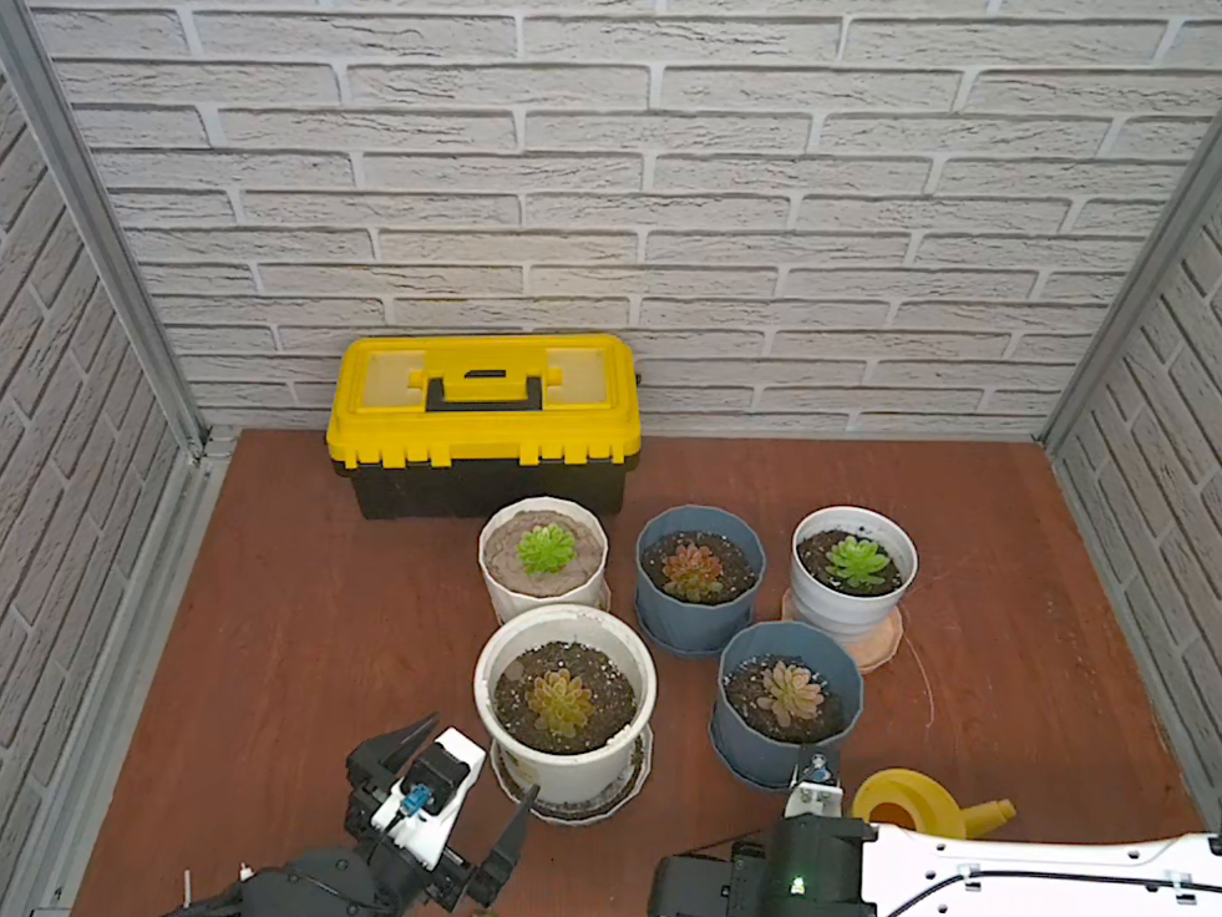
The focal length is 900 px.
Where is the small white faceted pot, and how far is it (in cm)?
(533, 552), 94.9 cm
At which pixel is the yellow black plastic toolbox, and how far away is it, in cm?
(455, 437), 101.8 cm
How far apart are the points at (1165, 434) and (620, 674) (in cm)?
70.2
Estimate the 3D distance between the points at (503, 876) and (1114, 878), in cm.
36.6
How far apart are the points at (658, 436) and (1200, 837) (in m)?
0.866
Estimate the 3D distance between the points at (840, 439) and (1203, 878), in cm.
87.4
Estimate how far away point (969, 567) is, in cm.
110.3
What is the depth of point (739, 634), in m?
0.894
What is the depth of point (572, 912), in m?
0.843
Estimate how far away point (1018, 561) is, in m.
1.106
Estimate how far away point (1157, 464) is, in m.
1.053
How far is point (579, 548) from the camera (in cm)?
97.7
